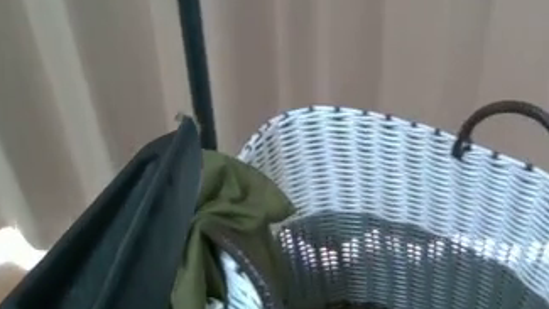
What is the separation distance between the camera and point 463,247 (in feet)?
1.861

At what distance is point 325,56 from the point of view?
2.709 feet

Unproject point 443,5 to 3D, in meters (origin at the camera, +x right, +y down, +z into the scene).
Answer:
(0.250, -0.220, 0.784)

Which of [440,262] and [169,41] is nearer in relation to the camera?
[440,262]

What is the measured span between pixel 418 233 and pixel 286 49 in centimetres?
35.8

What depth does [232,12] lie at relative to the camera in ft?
2.574

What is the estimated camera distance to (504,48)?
32.53 inches

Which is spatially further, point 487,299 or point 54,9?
point 54,9

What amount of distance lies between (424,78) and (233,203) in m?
0.545

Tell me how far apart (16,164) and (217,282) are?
63.4 centimetres

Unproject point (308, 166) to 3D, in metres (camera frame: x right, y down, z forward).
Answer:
(0.040, 0.014, 0.623)

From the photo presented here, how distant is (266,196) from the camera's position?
0.434 metres

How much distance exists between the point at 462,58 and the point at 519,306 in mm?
436

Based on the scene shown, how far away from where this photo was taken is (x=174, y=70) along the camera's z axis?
83.9cm

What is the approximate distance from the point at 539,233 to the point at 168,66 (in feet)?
1.877

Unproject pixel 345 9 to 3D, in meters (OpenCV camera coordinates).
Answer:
(0.104, -0.209, 0.785)

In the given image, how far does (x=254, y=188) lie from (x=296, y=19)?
42.6 centimetres

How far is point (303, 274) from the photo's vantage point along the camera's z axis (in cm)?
67.6

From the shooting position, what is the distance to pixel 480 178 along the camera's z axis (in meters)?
0.502

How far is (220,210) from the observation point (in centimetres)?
39.3

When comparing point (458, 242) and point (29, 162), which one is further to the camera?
point (29, 162)
